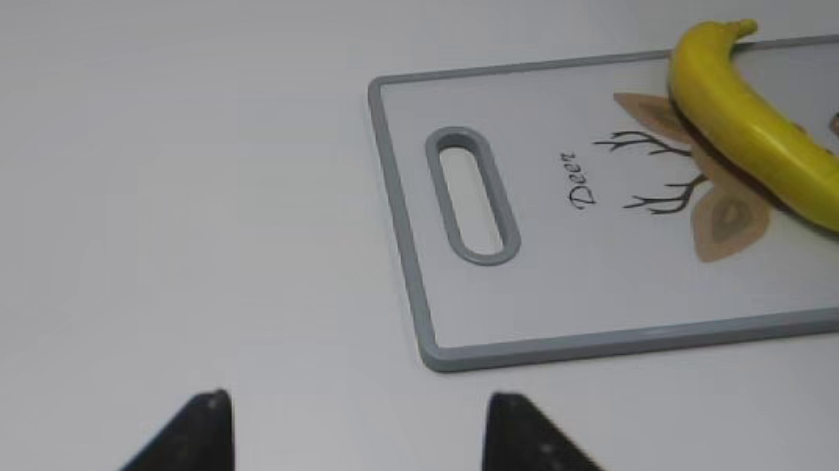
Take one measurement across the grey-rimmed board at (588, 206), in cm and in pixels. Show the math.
Physical size: about 21.2 cm
Endpoints: (393, 226), (756, 189)
Size in the image = sqrt((756 - 393)^2 + (226 - 189)^2) = 365 px
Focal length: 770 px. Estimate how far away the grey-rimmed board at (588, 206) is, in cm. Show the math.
Distance = focal length * physical size / size in the image = 770 * 21.2 / 365 = 44.7 cm
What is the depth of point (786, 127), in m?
0.436
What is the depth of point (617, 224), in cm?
43.4
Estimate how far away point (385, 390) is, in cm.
37.7
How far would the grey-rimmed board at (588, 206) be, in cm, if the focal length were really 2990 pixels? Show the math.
Distance = focal length * physical size / size in the image = 2990 * 21.2 / 365 = 173.7 cm
